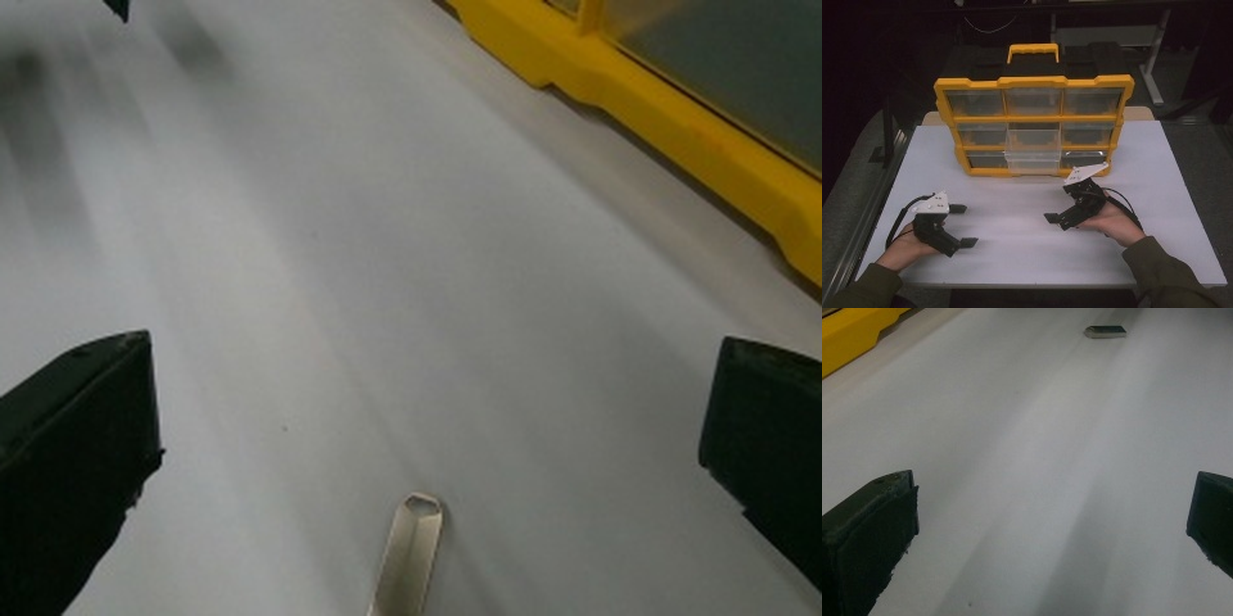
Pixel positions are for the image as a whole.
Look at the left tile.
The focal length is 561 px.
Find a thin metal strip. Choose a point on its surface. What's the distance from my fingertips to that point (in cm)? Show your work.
Where the fingertips would meet: at (415, 340), depth ≈ 11.2 cm
Thin metal strip: at (409, 553), depth ≈ 14.0 cm
Forward = object depth − fingertip depth = 14.0 − 11.2 = 2.8 cm
Right of the fingertips ≈ 0.1 cm
Down from the fingertips ≈ 5.5 cm
Straight-line distance = √(forward² + right² + down²) = √(2.8² + 0.1² + 5.5²) = 6.2 cm
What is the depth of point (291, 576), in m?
0.14
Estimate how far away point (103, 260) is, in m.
0.21
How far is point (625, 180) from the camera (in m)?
0.20
